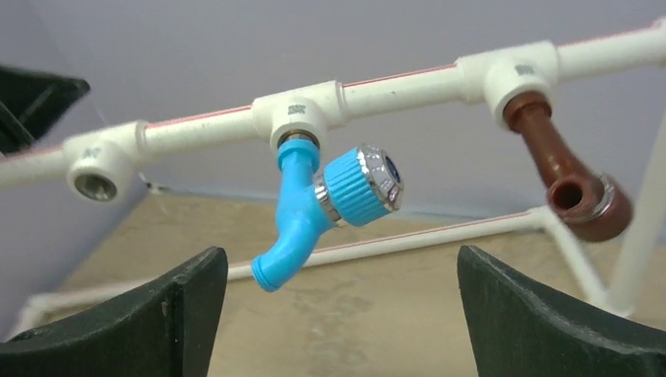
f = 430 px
range to point <59, 164> - 320 millimeters.
camera range to point <21, 215> - 771 millimeters.
depth to point <597, 46> - 280 millimeters.
point <135, 23> z distance from camera - 726 millimeters.
point <77, 300> distance from viewpoint - 736 millimeters.
estimated depth of point <35, 259> - 796 millimeters.
